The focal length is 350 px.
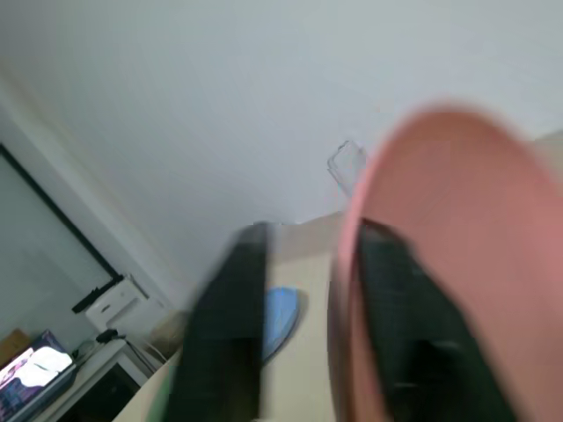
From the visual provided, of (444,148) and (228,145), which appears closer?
(444,148)

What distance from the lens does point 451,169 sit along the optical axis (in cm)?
14.8

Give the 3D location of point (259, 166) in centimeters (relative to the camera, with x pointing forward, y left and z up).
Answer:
(92.9, 5.4, 12.1)

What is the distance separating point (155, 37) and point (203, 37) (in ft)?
0.516

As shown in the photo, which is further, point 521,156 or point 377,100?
point 377,100

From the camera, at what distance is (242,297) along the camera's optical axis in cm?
6.8

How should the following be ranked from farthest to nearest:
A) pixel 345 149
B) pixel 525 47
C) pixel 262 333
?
pixel 345 149
pixel 525 47
pixel 262 333

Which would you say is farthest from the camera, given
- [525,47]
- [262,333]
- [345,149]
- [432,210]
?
[345,149]

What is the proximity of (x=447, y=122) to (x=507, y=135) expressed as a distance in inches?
1.59

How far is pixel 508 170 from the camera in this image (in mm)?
164

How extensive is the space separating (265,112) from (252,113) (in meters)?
0.040

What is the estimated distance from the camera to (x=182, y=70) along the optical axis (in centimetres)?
87.8

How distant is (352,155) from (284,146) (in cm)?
17.9

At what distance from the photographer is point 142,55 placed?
92.0cm

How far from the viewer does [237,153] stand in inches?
37.03

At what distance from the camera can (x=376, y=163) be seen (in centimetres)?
10.8

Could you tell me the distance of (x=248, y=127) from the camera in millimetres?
871

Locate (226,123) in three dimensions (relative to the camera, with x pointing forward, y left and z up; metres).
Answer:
(0.900, 0.137, 0.229)

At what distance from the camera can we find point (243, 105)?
33.09 inches

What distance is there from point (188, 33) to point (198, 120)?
0.723 ft

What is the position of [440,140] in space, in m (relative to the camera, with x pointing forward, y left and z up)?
(0.145, -0.067, 0.030)

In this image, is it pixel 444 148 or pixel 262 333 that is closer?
pixel 262 333

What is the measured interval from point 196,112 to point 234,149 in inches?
5.59
